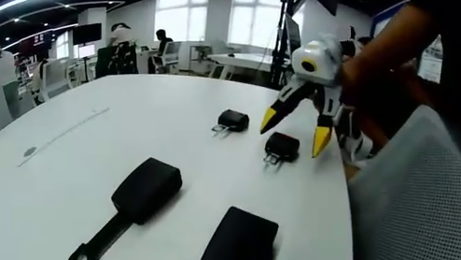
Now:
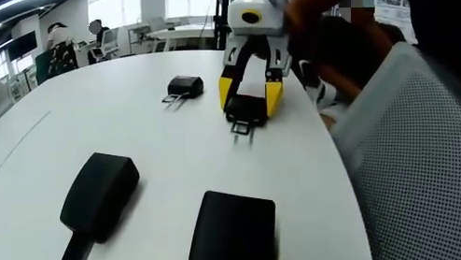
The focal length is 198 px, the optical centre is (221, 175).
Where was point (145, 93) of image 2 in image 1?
[198, 115]
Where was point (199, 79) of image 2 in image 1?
[246, 116]
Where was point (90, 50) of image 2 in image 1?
[151, 57]
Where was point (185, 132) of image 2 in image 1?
[226, 158]
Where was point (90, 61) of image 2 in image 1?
[150, 67]
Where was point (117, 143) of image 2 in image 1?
[168, 153]
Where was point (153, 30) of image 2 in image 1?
[214, 52]
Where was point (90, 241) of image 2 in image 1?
[130, 221]
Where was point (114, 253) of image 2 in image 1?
[148, 235]
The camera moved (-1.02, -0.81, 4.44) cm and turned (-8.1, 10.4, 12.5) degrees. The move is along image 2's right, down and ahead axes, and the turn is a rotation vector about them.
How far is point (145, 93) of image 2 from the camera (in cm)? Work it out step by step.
Same point in image 1: (198, 115)
Lens distortion: too large to triangulate
Estimated depth ≈ 31.0 cm
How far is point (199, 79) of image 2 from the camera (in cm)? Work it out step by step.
Same point in image 1: (246, 116)
Lens distortion: too large to triangulate
Estimated depth ≈ 29.2 cm
